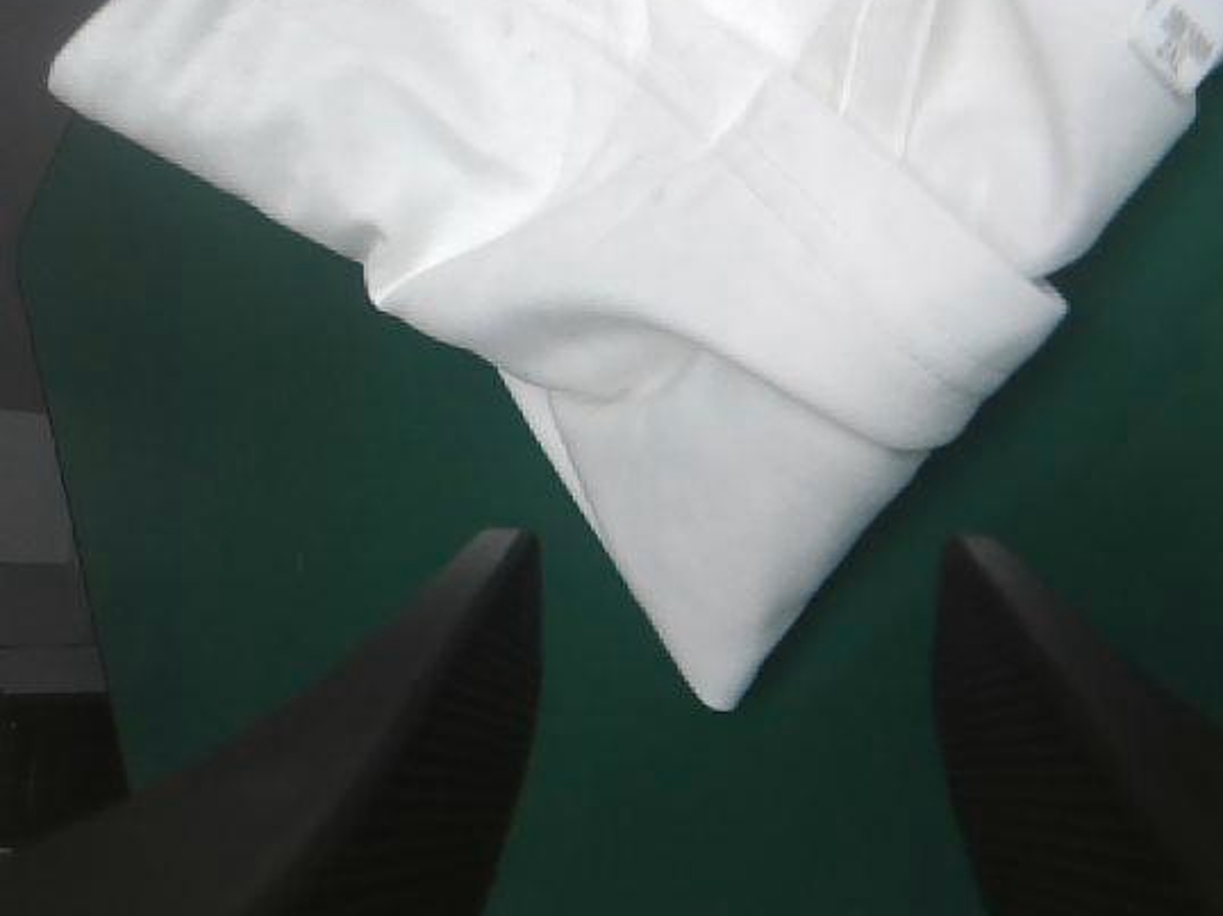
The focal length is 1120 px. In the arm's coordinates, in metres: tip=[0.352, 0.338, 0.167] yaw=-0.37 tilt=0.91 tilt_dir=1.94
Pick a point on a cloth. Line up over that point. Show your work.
Cloth: at (719, 126)
Spot straight below the gripper: (1060, 622)
Offset right in the image ≈ -0.058 m
Offset up in the image ≈ 0.097 m
Image right, in the arm's axes = (cos(yaw), sin(yaw)) = (cos(-0.37), sin(-0.37)) = (0.932, -0.362)
Image up, in the arm's axes = (-sin(yaw), cos(yaw)) = (0.362, 0.932)
Move = offset right × image right + offset up × image up = -0.058 × (0.932, -0.362) + 0.097 × (0.362, 0.932) = (-0.019, 0.111) m
New position = tip + move = (0.352, 0.338) + (-0.019, 0.111) = (0.333, 0.449) m
Length of the move = √((-0.019)² + 0.111²) = 0.113 m
Lined up before the move (within 0.02 m)? 0.113 ≥ 0.02, so no
